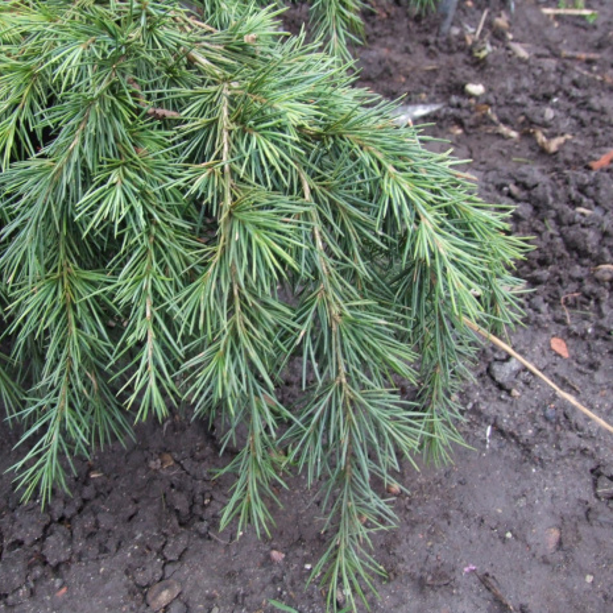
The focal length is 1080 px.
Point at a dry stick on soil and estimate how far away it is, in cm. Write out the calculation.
Location: (568, 11)
Opposite edges: (539, 9), (596, 12)
Size in pixels = √((596 - 539)² + (12 - 9)²) = 57 px
Physical size ≈ 6.3 cm
Depth = focal length · physical size / size in pixels = 1080 · 6.3 / 57 = 119.4 cm
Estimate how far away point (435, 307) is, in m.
0.740
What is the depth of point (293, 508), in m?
0.836
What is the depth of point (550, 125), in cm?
107.7
